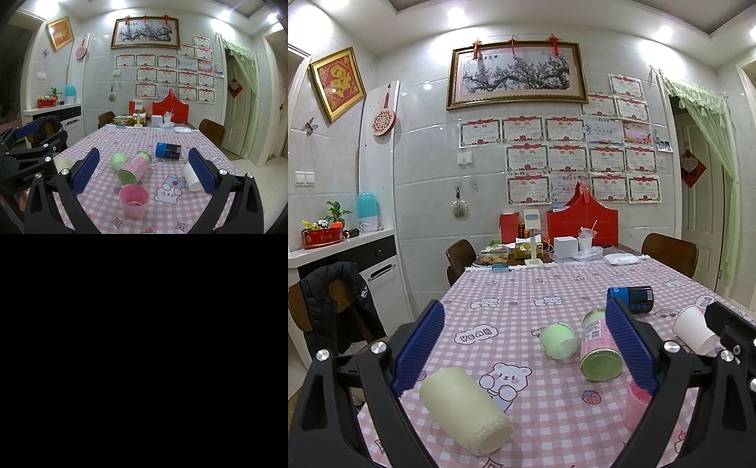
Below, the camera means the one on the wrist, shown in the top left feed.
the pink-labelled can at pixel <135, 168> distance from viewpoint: 30.3cm
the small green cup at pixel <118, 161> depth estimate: 35.8cm
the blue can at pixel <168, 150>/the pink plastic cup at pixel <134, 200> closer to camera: the pink plastic cup
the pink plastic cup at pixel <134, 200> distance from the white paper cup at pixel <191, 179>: 17.4cm
